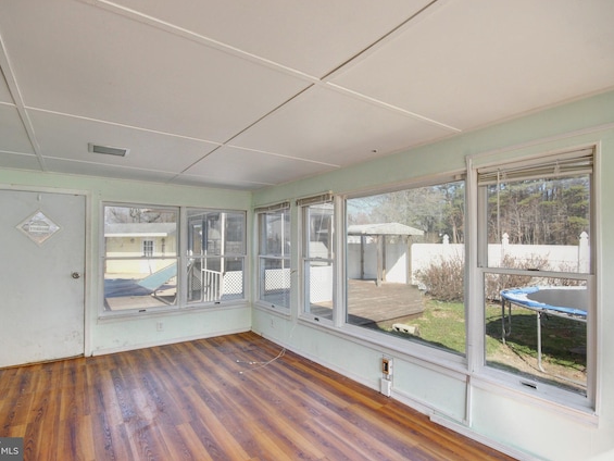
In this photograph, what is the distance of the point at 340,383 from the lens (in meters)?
3.38

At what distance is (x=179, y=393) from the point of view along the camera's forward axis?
3.08 m

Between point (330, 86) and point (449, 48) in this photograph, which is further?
point (330, 86)

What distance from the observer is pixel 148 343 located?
4.45 meters

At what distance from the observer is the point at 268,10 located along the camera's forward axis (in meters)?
1.16

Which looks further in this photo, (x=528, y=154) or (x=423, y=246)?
(x=423, y=246)

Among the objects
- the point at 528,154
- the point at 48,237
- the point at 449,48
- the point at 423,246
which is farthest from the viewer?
the point at 48,237

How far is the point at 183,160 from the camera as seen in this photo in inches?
128

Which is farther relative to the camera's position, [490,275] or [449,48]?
[490,275]

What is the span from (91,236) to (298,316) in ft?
9.35

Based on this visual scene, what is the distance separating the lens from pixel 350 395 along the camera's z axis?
10.2ft

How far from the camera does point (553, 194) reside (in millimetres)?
2200

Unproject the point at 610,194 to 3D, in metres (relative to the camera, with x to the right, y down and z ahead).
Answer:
(1.70, -0.20, 1.89)

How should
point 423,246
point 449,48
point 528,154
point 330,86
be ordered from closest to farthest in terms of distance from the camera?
1. point 449,48
2. point 330,86
3. point 528,154
4. point 423,246

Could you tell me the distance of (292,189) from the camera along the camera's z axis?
445 cm

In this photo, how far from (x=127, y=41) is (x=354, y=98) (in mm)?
1167

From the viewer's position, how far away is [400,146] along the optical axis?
9.41 feet

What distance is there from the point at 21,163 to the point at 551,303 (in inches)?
195

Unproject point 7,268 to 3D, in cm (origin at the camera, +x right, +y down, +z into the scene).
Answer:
(-343, 43, 362)

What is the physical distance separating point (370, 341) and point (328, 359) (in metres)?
0.74

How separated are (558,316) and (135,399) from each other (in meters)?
3.44

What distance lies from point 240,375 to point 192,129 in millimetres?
2594

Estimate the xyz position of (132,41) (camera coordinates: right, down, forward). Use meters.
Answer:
(-0.72, -0.77, 1.32)
